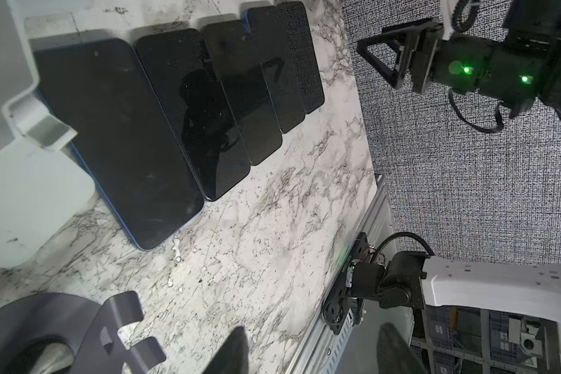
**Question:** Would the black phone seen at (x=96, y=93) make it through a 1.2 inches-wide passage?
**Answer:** no

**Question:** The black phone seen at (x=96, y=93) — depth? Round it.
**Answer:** 8 inches

